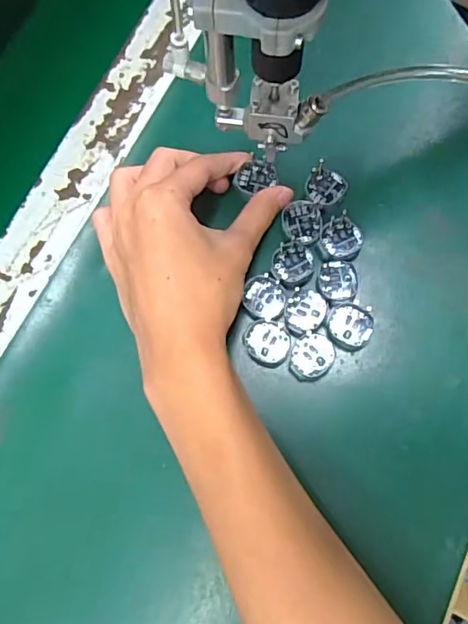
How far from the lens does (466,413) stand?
0.292 meters

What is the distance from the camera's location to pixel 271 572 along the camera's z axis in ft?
0.764

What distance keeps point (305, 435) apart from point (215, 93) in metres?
0.190

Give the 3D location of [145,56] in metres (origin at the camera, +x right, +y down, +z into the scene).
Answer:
(-0.065, -0.189, 0.376)

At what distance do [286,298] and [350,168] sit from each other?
10.3 cm

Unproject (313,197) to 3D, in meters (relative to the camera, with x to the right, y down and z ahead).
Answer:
(0.052, -0.075, 0.326)

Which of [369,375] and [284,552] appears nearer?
[284,552]

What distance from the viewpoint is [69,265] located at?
1.094ft

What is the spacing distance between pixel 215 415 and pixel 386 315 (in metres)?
0.126

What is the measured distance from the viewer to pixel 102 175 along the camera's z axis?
1.160 feet

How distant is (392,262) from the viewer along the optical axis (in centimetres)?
32.2

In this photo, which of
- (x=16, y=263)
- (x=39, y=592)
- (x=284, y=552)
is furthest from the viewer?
(x=16, y=263)

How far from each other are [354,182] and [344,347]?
0.112 m

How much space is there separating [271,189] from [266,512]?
0.191m

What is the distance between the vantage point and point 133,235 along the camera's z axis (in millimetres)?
286

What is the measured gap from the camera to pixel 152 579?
29.0 centimetres

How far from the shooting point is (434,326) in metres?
0.311

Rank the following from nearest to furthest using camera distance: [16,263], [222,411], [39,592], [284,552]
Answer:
[284,552] → [222,411] → [39,592] → [16,263]

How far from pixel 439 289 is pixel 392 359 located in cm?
5.7

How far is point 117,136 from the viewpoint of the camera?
36.1 centimetres

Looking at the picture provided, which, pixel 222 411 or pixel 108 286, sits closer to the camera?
pixel 222 411

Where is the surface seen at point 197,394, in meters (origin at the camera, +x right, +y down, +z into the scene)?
(-0.019, 0.042, 0.266)
